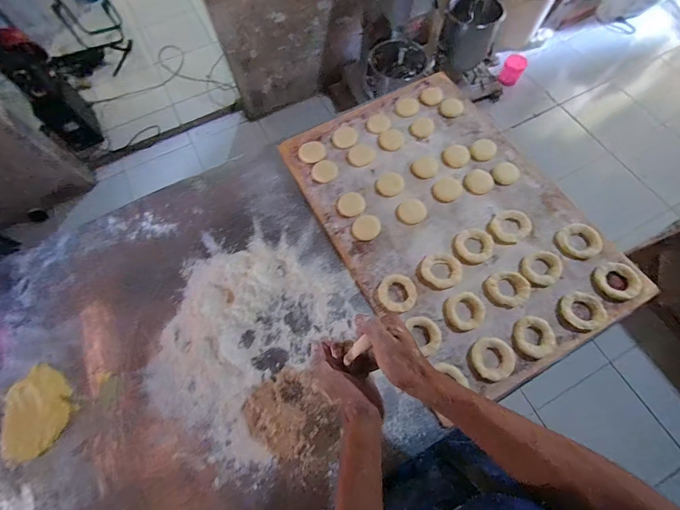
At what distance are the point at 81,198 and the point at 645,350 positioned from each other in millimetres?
2822

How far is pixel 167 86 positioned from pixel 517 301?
2.33m

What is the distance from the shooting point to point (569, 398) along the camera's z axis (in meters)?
1.44

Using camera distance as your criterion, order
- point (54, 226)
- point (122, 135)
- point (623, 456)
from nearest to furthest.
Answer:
1. point (623, 456)
2. point (54, 226)
3. point (122, 135)

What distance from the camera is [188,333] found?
0.53 meters

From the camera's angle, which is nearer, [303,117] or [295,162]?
[295,162]

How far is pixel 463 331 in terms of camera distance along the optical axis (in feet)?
1.69

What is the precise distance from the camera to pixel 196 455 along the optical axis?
1.552ft

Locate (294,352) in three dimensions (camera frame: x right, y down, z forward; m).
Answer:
(-0.074, 0.159, 0.523)

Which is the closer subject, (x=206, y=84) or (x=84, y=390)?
(x=84, y=390)

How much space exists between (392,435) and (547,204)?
0.49 meters

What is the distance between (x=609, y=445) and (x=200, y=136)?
8.393 ft

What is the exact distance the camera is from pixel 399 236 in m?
0.58

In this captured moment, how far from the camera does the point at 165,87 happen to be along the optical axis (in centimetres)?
201.7

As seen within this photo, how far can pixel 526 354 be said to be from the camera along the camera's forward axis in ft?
1.61

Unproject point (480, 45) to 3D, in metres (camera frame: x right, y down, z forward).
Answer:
(0.743, -1.106, 1.683)

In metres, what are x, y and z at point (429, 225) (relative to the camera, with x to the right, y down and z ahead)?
(0.164, -0.055, 0.585)

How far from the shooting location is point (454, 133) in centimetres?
65.7

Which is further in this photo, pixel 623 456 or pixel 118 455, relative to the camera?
pixel 623 456

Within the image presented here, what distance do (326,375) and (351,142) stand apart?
47.0cm

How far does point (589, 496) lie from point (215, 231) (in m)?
0.62

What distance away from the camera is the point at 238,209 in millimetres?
630

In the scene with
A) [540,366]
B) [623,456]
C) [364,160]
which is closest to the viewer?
[540,366]
